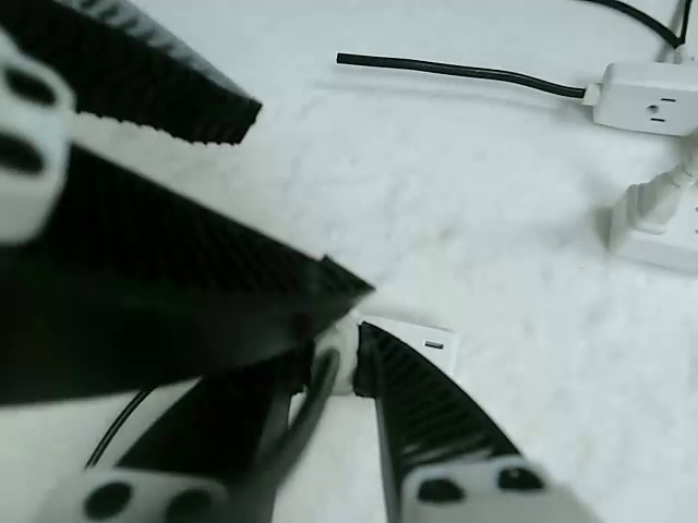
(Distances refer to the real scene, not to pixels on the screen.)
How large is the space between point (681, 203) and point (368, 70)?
18.0 cm

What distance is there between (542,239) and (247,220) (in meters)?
0.14

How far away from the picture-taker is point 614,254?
22.7 cm

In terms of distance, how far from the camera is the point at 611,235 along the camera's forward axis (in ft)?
0.76

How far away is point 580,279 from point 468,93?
125 mm

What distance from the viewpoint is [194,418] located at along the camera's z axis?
92 mm

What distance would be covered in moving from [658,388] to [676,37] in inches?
8.45

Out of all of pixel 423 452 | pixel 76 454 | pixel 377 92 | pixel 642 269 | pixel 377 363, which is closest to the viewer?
pixel 423 452

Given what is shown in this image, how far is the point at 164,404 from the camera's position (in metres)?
0.21

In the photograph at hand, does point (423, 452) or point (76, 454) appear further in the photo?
point (76, 454)

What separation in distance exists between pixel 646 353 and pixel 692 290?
3.9 cm

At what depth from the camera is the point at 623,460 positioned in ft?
0.61

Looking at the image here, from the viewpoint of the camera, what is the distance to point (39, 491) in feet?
0.64

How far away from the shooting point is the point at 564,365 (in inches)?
8.08

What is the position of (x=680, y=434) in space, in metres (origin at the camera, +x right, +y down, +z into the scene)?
(0.129, 0.069, 0.190)

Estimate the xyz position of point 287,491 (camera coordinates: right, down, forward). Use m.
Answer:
(-0.021, 0.090, 0.189)

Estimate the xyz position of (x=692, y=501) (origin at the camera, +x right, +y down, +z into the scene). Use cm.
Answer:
(12.7, 9.0, 17.9)

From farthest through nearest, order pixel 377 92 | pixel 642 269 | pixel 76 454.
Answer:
pixel 377 92 > pixel 642 269 > pixel 76 454

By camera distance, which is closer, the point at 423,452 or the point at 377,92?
the point at 423,452

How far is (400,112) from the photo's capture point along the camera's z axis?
0.918 feet

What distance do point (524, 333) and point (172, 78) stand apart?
0.18 m

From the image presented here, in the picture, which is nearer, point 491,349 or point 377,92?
point 491,349

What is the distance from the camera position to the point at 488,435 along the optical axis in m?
0.09
